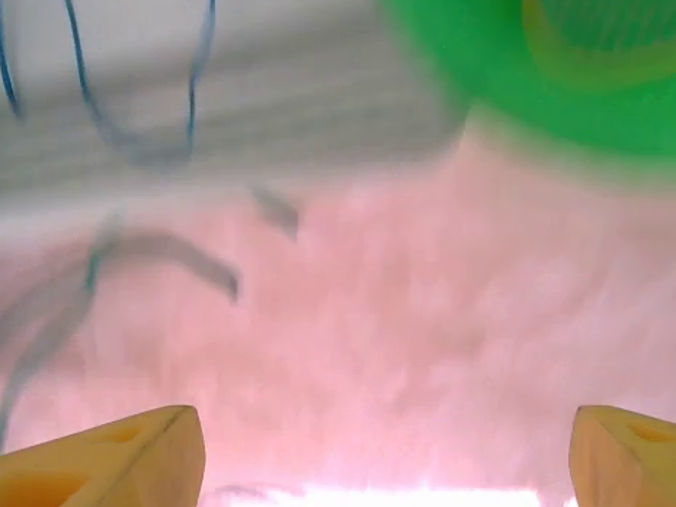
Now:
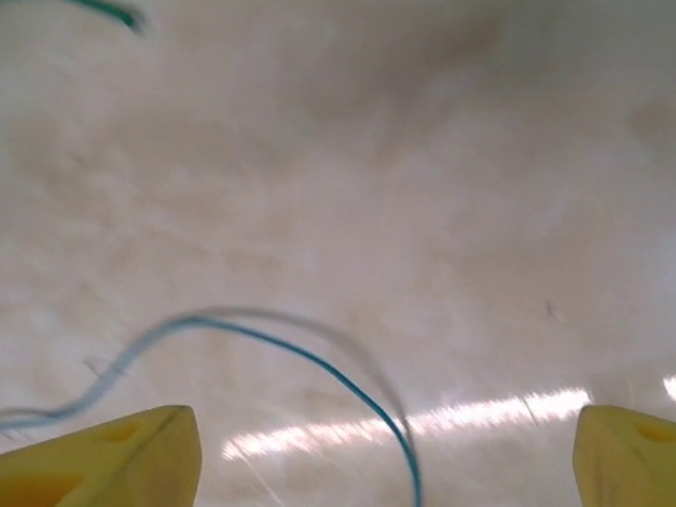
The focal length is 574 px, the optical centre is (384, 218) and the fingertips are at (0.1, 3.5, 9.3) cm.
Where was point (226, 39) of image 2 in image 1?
[296, 317]
